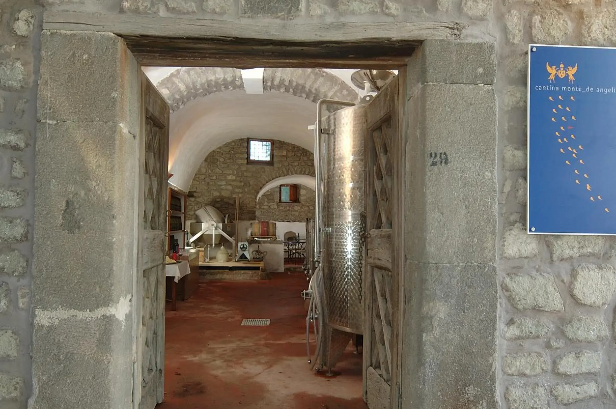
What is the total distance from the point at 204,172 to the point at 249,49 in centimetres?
1111

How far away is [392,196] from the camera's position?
2.52 metres

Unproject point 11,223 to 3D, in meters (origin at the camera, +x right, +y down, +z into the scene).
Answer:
(-1.34, 0.09, 1.95)

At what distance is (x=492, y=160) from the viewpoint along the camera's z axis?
2100mm

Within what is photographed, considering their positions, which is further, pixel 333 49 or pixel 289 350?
pixel 289 350

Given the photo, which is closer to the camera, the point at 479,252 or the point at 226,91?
the point at 479,252

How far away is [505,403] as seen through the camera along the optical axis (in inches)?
80.2

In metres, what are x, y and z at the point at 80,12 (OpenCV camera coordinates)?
(-1.03, -0.86, 2.00)

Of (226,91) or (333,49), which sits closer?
(333,49)

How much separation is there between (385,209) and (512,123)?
2.89 feet

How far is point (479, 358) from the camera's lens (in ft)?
6.67

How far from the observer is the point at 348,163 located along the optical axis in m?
3.55

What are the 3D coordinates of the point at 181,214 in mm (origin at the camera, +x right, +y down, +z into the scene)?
(-2924, 231, 10158)

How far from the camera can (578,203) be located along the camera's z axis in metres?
2.13

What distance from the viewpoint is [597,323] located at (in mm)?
2093

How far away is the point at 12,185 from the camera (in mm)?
1967

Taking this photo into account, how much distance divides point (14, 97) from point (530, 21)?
7.88 ft

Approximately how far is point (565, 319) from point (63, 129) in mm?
2430

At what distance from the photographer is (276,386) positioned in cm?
345

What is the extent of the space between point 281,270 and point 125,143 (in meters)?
10.1

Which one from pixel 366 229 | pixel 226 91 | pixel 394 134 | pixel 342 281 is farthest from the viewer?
pixel 226 91

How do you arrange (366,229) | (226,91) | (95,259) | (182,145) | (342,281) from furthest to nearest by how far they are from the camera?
(182,145), (226,91), (342,281), (366,229), (95,259)

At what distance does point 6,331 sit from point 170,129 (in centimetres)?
580
